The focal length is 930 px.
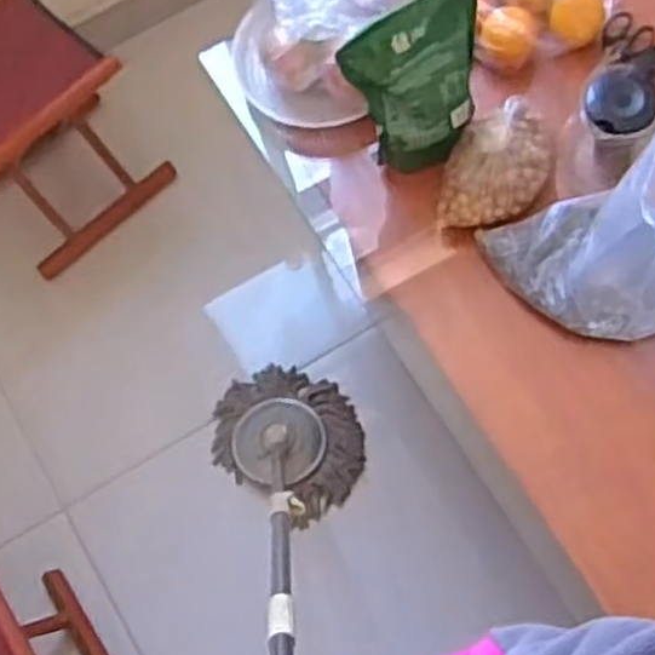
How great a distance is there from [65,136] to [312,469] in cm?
69.9

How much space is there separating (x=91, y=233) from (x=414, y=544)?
0.744m

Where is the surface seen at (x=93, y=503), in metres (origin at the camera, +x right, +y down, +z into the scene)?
(-0.369, 0.286, 1.528)

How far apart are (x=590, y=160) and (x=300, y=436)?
0.648 meters

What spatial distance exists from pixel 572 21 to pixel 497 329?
38.6 cm

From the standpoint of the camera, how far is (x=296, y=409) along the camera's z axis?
1529 mm

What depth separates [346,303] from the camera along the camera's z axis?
5.414 ft

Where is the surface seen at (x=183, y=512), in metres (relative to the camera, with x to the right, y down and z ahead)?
(-0.229, 0.301, 1.514)

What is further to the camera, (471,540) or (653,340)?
(471,540)

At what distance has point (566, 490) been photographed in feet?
3.313

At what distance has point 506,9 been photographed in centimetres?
115.7

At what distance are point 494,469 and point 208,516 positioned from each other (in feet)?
2.090

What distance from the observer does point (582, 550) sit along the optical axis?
98.5 cm

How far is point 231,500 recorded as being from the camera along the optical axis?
1.513m

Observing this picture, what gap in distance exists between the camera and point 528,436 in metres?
1.032

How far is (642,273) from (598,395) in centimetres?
15.9

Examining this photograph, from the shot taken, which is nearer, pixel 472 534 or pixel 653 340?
pixel 653 340

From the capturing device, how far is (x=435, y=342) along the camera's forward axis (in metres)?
1.075

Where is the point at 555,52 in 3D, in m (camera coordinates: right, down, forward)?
(0.281, -0.329, 1.183)

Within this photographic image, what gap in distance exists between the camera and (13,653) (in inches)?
46.17
